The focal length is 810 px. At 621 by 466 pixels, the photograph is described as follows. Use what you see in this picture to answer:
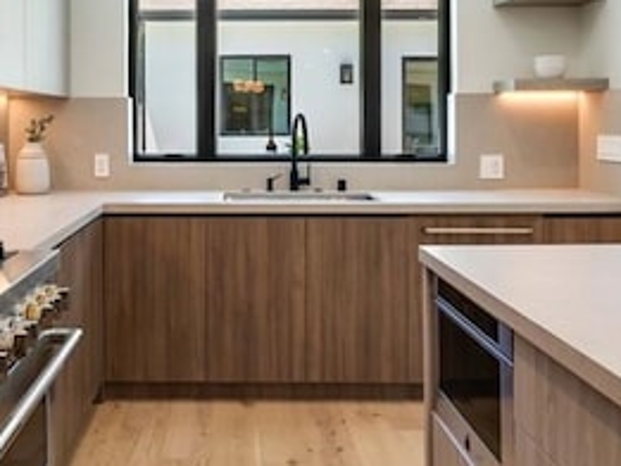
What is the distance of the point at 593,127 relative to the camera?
157 inches

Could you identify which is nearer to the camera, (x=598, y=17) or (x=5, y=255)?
(x=5, y=255)

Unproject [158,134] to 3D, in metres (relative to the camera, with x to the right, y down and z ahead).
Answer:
(-0.81, -0.52, 4.20)

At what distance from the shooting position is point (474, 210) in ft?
11.4

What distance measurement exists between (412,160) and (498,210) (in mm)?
816

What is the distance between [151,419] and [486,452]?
6.00 feet

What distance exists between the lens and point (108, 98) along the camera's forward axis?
3914 mm

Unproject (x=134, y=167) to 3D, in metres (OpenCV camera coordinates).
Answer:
(-0.89, -0.33, 3.97)

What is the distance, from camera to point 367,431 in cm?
330

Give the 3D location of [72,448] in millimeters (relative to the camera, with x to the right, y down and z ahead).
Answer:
(-829, 742, 2799)

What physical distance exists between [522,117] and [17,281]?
9.85ft

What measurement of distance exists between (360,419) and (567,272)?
1699mm

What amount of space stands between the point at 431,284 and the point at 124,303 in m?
1.63

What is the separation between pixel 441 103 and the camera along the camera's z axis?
4254 mm

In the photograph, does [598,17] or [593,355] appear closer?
[593,355]

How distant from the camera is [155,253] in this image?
3396 millimetres

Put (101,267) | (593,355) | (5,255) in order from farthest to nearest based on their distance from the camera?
(101,267)
(5,255)
(593,355)

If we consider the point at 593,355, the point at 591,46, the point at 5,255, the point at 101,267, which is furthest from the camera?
the point at 591,46

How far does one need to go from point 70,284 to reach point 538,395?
1.71 m

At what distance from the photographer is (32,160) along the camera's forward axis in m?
3.65

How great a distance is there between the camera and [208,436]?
319cm

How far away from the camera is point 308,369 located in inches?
139

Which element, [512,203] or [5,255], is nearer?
[5,255]
